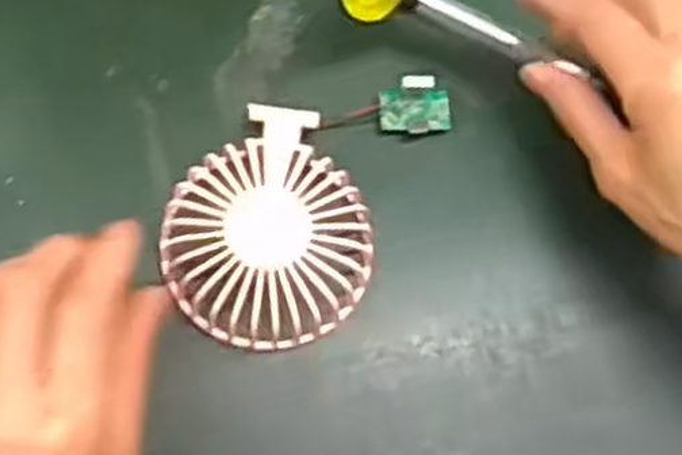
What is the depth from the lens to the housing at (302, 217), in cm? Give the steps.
Edges: (405, 79), (265, 354)
True span across the view ≈ 13.2 cm
Span in the image = √((405 − 265)² + (354 − 79)²) = 309 px
Focal length ≈ 980 px
Depth = focal length × true span / span in the image = 980 × 13.2 / 309 = 41.9 cm
